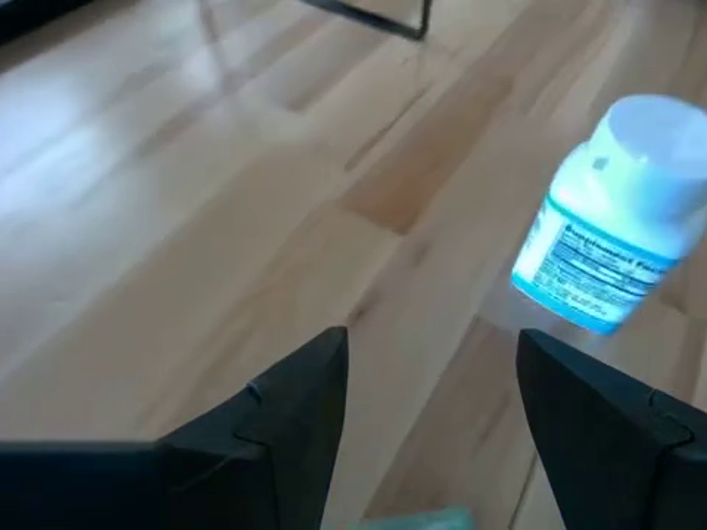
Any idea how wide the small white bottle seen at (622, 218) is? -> Approximately 4.8 cm.
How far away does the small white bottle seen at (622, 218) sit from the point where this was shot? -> 14.8 cm from the camera.
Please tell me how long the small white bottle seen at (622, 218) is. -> I'd guess 8.8 cm.
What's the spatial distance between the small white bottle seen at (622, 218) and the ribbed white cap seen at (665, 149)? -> They're about 2.3 cm apart.
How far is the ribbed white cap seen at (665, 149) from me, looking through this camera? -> That's 13.8 cm.
